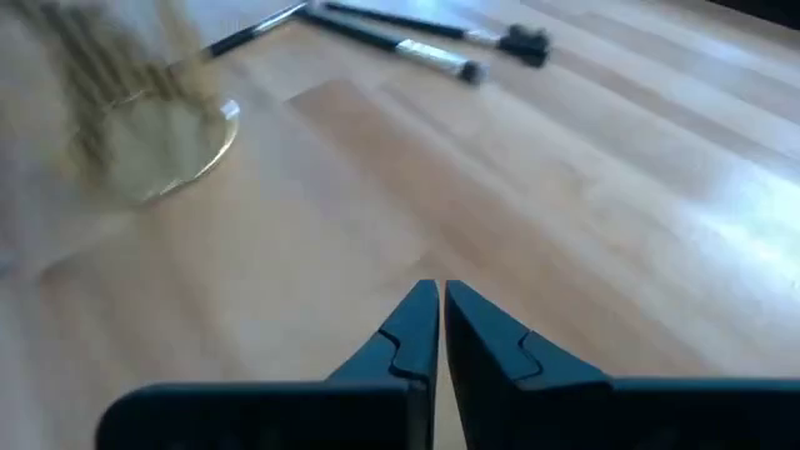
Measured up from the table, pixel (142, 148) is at 1.8 cm.
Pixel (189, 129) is 1.6 cm above the table.
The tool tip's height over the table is 3.0 cm.
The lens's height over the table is 12.8 cm.
